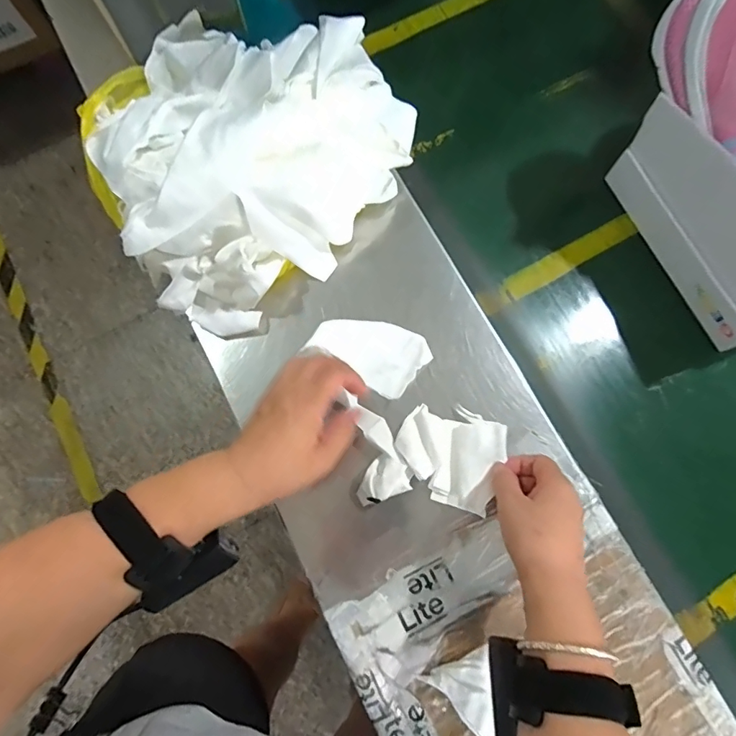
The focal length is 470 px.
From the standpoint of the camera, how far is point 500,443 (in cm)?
41.4

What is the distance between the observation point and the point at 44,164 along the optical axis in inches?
52.46

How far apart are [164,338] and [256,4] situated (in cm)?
84.7

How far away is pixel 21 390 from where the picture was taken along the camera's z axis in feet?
3.93

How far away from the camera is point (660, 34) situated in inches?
16.07

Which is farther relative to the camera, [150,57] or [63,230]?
[63,230]

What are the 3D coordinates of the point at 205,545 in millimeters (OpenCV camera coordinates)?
(-117, 128, 337)

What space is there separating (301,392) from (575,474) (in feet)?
0.89

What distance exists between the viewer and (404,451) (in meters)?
0.44

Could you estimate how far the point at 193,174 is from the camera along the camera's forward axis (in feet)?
1.30

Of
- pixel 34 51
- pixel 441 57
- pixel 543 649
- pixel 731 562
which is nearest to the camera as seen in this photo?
pixel 543 649

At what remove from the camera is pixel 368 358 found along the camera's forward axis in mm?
454

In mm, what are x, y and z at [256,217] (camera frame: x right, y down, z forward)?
(-102, -136, 425)

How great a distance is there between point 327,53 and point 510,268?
27.8 centimetres

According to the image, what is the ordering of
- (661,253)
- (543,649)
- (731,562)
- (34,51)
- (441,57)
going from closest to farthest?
1. (543,649)
2. (731,562)
3. (661,253)
4. (441,57)
5. (34,51)

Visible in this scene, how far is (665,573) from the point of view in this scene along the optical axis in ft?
1.46

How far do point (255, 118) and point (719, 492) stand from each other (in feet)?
1.85

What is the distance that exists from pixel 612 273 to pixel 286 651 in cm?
78.4

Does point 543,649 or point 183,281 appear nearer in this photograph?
point 543,649

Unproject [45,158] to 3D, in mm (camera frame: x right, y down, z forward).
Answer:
(-925, -601, 1340)

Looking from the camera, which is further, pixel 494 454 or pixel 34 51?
pixel 34 51

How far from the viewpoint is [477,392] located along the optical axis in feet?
1.50

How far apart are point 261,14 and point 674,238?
54.1 cm
